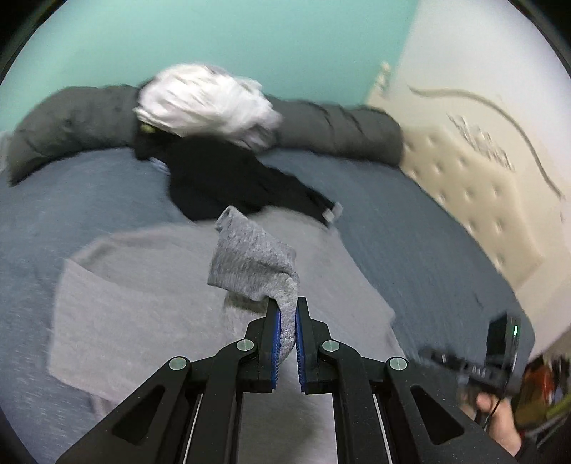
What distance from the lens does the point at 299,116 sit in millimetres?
719

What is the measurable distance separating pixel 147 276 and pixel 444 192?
3.538 feet

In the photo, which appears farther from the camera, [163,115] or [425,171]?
[425,171]

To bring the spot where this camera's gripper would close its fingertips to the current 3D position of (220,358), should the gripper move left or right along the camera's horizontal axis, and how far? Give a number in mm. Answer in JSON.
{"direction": "left", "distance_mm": 22}

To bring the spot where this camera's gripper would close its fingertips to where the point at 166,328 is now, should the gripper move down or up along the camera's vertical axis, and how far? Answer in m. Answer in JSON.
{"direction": "down", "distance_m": 0.070}

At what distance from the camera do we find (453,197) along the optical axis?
0.74m

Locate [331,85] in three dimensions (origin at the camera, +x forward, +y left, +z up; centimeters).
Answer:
(92.8, -24.8, 81.9)

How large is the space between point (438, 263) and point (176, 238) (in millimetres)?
629

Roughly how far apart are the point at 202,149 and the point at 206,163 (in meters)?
0.05

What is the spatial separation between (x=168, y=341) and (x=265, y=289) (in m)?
0.18

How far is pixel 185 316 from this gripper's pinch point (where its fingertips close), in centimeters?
17.7

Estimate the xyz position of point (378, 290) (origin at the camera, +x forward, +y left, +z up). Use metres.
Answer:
(0.387, -0.180, -0.093)

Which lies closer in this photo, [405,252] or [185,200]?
[185,200]

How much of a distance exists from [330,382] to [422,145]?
1121 millimetres

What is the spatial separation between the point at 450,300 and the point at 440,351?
0.514 feet

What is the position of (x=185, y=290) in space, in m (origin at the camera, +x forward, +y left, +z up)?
(0.268, 0.132, -0.064)

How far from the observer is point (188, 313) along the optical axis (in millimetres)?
248

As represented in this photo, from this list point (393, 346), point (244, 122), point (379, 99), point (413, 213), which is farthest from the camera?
point (379, 99)

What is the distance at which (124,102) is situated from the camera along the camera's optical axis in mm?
425

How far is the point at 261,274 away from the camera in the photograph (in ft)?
0.39

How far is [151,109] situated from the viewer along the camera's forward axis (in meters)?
0.39

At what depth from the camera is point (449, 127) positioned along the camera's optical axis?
67.4 centimetres

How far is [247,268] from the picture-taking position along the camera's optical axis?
117 millimetres

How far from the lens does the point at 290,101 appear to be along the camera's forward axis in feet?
2.50

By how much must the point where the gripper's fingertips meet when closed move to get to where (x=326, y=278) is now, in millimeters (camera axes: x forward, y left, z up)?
(214, -67, -24)

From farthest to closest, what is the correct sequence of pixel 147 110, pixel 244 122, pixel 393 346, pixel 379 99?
pixel 379 99, pixel 244 122, pixel 147 110, pixel 393 346

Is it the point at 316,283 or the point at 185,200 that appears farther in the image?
the point at 185,200
